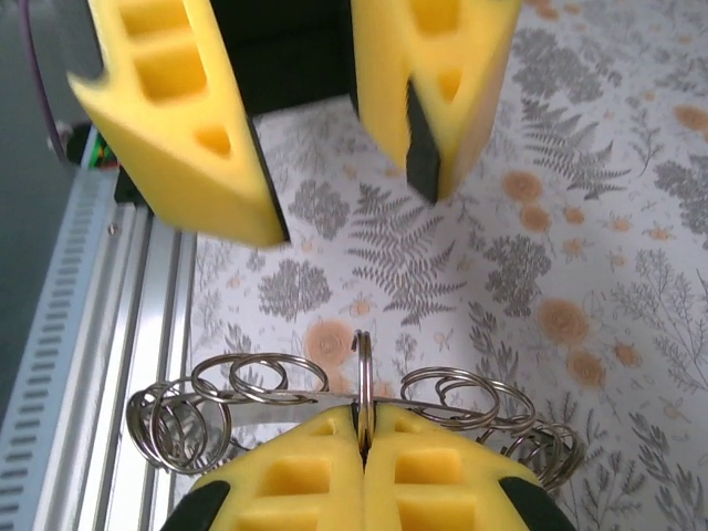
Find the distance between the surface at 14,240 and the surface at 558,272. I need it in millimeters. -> 501mm
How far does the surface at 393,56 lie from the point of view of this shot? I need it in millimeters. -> 81mm
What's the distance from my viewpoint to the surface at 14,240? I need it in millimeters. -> 401mm
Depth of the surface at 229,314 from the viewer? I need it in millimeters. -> 362mm
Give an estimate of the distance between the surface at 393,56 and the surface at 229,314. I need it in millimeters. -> 314mm
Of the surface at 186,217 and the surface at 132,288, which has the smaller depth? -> the surface at 186,217
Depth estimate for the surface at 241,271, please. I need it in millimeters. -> 384mm
